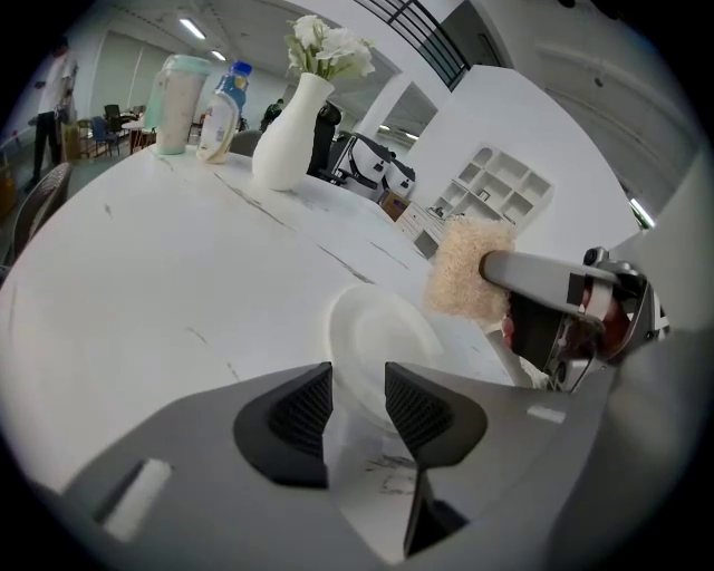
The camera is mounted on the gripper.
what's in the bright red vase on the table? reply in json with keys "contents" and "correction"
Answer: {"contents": "white flowers with green leaves", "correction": "the vase is white, not red"}
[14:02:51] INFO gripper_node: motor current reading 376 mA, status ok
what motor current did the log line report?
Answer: 376 mA
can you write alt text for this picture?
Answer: a fisheye view of a gripper over a white marbled table while another gripper holds a sponge.
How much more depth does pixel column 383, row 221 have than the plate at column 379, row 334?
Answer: 30.9 cm
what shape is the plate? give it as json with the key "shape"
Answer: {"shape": "round"}
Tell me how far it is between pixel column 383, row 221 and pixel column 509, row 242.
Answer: 39.6 cm
